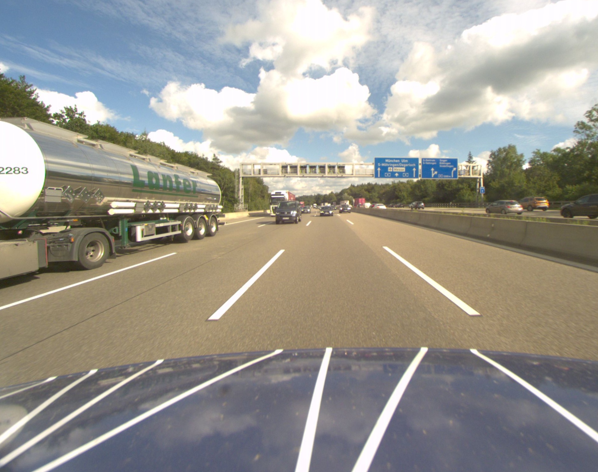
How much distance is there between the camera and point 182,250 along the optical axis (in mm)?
11860

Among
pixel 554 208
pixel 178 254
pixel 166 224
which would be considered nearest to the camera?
pixel 178 254

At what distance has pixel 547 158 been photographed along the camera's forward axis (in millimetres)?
58623

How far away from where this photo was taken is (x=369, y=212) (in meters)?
39.8

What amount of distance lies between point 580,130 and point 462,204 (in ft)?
72.4

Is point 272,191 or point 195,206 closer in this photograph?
point 195,206

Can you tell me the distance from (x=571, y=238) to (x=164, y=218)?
44.8ft

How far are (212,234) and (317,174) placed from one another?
41059mm

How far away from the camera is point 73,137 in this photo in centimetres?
806

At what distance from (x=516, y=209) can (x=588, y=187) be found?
19.8 meters

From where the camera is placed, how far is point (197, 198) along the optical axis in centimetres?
1413

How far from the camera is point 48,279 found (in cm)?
806

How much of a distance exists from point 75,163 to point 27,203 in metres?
1.43

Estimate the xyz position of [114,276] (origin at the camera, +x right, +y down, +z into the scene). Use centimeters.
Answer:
(-463, 100, 794)

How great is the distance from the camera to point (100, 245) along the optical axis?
842cm

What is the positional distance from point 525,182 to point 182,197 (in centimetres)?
5659

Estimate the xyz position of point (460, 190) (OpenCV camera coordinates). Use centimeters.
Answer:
(4321, -1188, 6966)

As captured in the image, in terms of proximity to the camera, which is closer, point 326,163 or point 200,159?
point 326,163

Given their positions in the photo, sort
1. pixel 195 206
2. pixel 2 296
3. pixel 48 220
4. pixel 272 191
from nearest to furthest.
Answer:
pixel 2 296, pixel 48 220, pixel 195 206, pixel 272 191

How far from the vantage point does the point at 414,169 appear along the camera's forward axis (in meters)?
52.1

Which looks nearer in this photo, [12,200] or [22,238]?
[12,200]

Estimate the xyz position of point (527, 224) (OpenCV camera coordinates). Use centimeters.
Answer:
(763, -34, 859)

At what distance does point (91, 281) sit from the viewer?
7.53 metres
